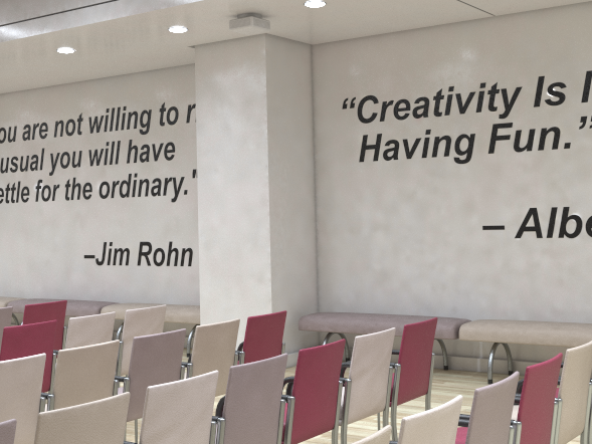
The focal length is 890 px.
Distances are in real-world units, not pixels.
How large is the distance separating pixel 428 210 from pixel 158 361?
14.2 ft

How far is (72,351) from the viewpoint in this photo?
5.01 metres

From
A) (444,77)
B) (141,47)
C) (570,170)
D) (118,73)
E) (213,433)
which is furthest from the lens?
(118,73)

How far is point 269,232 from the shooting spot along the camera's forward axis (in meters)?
9.32

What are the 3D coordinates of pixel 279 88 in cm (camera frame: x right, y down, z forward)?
(-17, -143, 950)

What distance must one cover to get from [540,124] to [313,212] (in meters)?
2.76

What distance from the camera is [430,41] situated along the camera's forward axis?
9120 millimetres

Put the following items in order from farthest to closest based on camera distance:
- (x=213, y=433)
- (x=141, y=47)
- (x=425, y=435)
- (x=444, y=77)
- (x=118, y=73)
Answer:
(x=118, y=73), (x=141, y=47), (x=444, y=77), (x=213, y=433), (x=425, y=435)

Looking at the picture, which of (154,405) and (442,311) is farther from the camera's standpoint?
(442,311)

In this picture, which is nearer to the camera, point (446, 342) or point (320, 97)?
point (446, 342)

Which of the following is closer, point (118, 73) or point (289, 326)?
point (289, 326)

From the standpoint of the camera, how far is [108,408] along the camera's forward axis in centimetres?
359

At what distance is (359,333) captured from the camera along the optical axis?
29.6 ft

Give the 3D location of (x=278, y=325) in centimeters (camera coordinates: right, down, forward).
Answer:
(-12, 76, 658)

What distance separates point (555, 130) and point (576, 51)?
2.49 feet

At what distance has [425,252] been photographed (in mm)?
9209

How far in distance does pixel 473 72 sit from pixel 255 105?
2.30 metres

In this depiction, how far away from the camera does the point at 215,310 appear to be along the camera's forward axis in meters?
9.77

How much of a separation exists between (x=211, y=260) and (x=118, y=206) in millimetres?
2586

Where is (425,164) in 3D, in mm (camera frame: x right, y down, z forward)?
(1345, -600, 9188)

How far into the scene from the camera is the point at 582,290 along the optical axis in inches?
325

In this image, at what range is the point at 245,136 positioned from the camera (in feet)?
31.1

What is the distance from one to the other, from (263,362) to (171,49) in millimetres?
6342
